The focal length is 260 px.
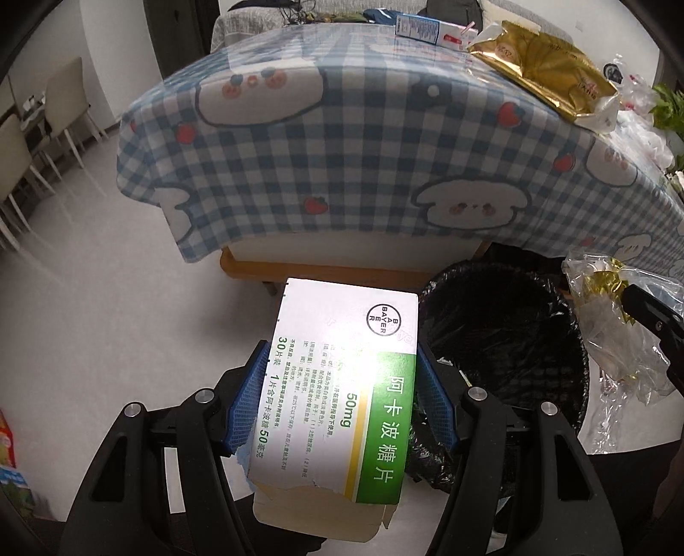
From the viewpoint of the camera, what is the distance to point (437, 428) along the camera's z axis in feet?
0.240

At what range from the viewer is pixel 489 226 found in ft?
0.827

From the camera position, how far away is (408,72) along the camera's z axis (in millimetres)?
134

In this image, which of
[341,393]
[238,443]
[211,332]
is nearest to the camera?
[238,443]

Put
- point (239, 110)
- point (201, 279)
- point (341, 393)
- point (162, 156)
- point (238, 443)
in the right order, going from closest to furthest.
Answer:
point (238, 443)
point (341, 393)
point (239, 110)
point (162, 156)
point (201, 279)

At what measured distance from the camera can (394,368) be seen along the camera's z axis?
99 mm

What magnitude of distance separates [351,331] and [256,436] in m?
0.058

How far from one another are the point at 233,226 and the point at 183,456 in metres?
0.264

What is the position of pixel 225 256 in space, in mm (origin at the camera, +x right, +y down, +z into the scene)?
(-193, -41, 412)

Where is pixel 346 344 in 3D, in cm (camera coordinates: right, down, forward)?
(0.2, 2.6, 10.4)

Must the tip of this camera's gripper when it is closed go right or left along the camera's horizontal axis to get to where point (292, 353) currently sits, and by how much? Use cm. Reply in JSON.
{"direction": "left", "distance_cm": 1.9}

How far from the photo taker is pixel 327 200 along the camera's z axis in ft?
0.798

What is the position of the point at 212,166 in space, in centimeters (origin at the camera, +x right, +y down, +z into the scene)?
(-11.7, -10.5, 20.6)

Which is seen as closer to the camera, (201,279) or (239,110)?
(239,110)

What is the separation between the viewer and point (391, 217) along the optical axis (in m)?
0.260

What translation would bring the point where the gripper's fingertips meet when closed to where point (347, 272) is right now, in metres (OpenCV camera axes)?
(0.012, -0.047, 0.273)

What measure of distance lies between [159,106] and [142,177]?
0.356 ft

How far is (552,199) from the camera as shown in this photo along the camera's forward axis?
0.197 metres

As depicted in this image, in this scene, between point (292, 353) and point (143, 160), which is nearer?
point (292, 353)

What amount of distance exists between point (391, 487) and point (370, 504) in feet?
0.035

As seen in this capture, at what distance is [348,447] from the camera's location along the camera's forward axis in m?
0.083

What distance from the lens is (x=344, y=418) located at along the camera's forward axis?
0.089m

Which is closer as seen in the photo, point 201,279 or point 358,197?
point 358,197

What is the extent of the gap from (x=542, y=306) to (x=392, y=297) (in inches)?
11.96

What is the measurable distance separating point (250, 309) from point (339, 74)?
19.75 inches

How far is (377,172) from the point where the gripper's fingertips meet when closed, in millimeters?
153

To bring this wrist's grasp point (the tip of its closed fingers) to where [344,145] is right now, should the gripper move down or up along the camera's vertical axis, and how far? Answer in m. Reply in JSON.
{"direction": "up", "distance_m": 0.141}
